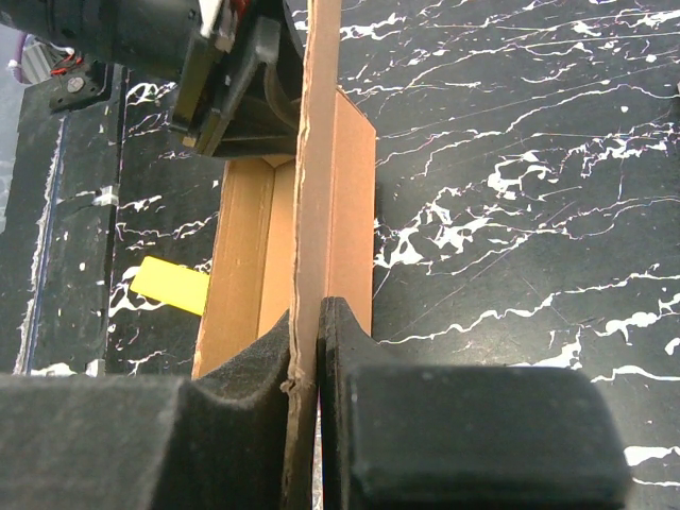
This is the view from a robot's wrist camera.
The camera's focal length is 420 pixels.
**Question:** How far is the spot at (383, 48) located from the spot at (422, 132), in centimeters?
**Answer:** 9.9 centimeters

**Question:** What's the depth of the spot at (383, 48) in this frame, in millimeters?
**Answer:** 365 millimeters

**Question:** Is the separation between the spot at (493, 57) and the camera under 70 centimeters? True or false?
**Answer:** true

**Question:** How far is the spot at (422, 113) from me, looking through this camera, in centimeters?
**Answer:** 33.1 centimeters

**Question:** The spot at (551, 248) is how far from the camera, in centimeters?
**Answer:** 27.0 centimeters

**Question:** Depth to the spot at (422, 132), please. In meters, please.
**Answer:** 0.325 meters

